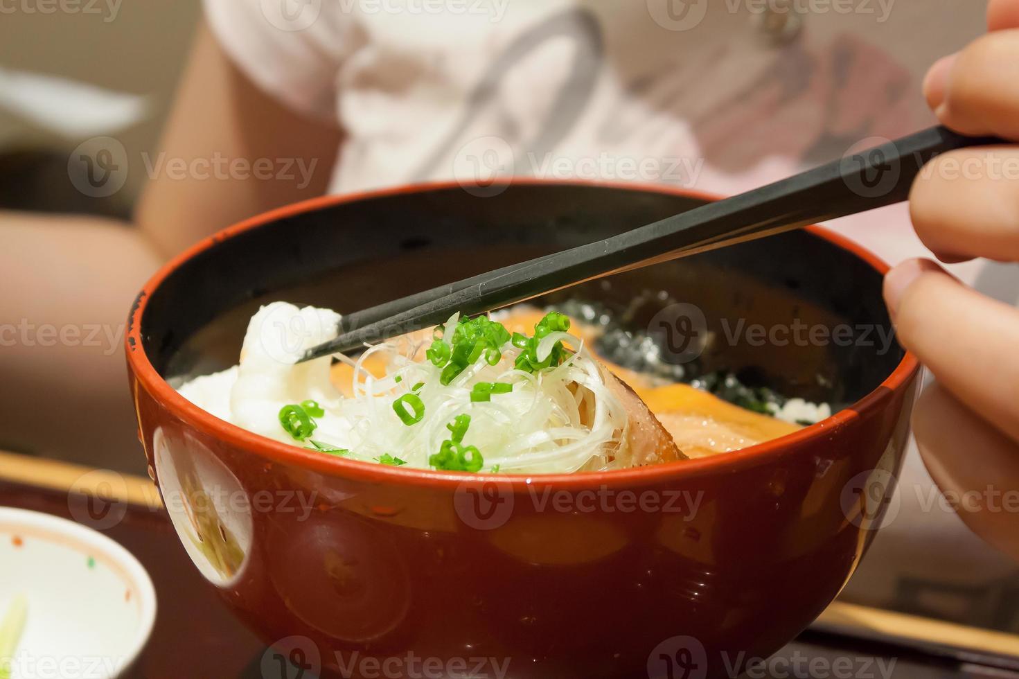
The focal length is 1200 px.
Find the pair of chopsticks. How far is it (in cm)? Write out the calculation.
Location: (668, 239)
Endpoints: (306, 356), (1004, 142)
Size in pixels = sqrt((1004 - 306)**2 + (356 - 142)**2) = 730 px
Real size ~ 14.3 cm
Distance = focal length * real size / size in pixels = 1200 * 14.3 / 730 = 23.5 cm
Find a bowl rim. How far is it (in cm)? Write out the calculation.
Location: (467, 477)
Endpoints: (131, 355), (901, 385)
Size in pixels = sqrt((901 - 131)**2 + (385 - 355)**2) = 771 px
Real size ~ 14.4 cm
Distance = focal length * real size / size in pixels = 1200 * 14.4 / 771 = 22.4 cm
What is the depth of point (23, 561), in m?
0.304
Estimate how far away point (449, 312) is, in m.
0.264
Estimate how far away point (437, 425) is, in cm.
25.1
